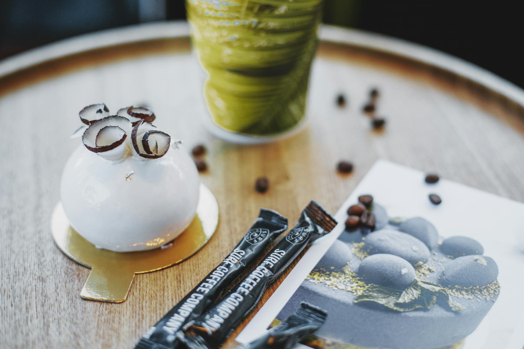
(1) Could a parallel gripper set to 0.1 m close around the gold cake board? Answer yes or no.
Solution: Yes
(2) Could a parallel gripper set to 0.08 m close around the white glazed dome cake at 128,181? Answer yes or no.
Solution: Yes
